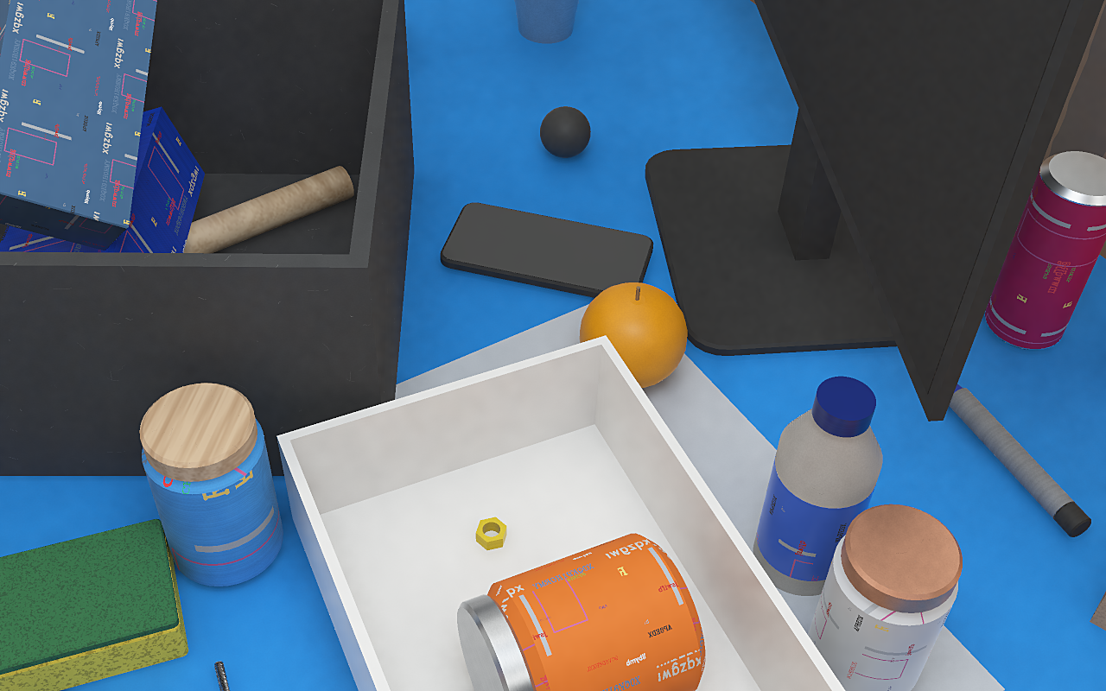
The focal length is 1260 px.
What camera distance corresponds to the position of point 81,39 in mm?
758

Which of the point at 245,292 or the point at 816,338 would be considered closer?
the point at 245,292

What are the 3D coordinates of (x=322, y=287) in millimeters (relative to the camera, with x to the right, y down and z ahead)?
(-119, -30, 654)

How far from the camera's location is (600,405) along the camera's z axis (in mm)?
776

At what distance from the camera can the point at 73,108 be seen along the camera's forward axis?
0.741m

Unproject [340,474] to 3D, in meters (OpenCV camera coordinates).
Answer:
(-0.122, 0.074, 0.724)

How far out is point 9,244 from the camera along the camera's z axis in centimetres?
80.7

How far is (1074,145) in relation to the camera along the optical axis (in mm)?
955

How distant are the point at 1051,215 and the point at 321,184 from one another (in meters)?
0.497

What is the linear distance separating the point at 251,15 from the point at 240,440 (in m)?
0.355

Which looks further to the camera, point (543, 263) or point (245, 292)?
point (543, 263)

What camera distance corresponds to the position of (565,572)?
621 mm

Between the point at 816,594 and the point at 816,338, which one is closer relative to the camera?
the point at 816,594

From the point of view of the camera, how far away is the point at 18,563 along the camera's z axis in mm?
676

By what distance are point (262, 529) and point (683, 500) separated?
23.1 cm

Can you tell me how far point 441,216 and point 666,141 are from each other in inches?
7.92

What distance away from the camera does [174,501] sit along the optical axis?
65.1 centimetres
